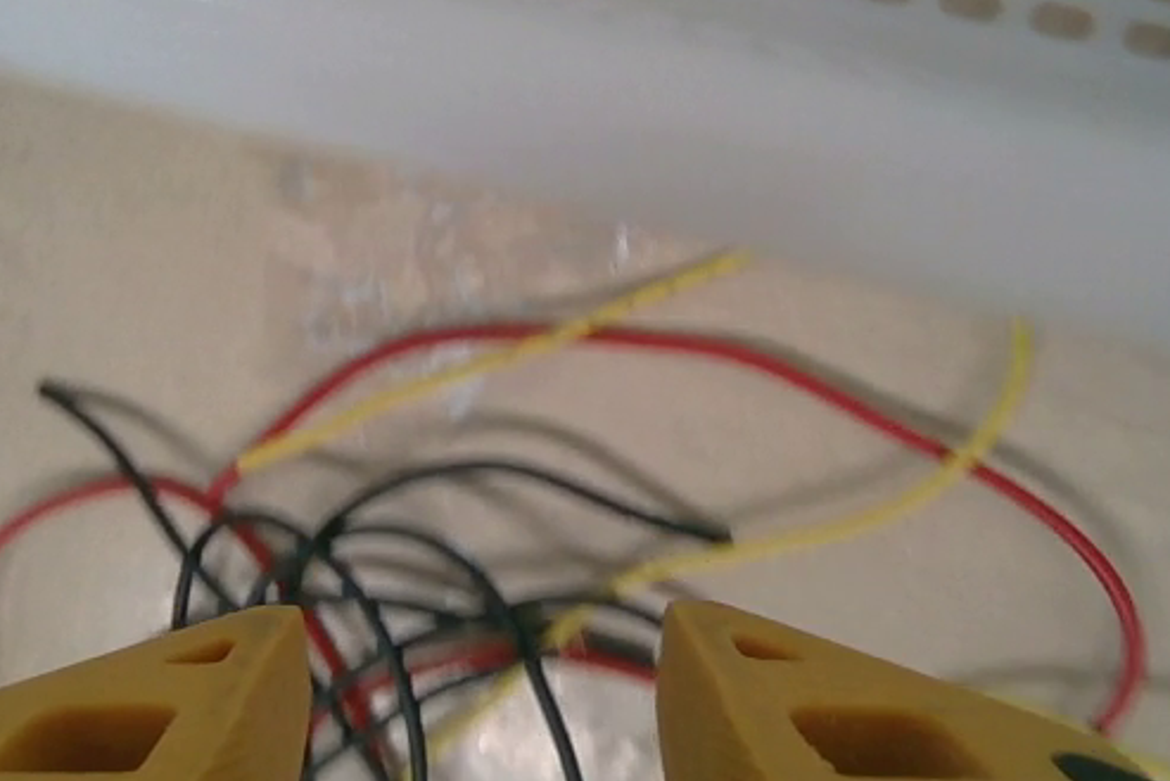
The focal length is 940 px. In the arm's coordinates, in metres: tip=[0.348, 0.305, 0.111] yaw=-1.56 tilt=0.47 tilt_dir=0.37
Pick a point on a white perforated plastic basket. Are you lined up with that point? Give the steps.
White perforated plastic basket: at (881, 8)
Where the gripper would land: (575, 461)
Error right in the picture ≈ 0.057 m
Error up in the picture ≈ 0.087 m
Picture right, in the arm's axes = (cos(yaw), sin(yaw)) = (cos(-1.56), sin(-1.56)) = (0.011, -1.000)
Picture up, in the arm's axes = (-sin(yaw), cos(yaw)) = (1.000, 0.011)
Move = error right * picture right + error up * picture up = 0.057 * (0.011, -1.000) + 0.087 * (1.000, 0.011) = (0.088, -0.056) m
Goal = tip + move = (0.348, 0.305) + (0.088, -0.056) = (0.436, 0.249) m
Distance to move = sqrt(0.088^2 + (-0.056)^2) = 0.104 m
Lined up (within 0.02 m)? 0.104 >= 0.02, so no
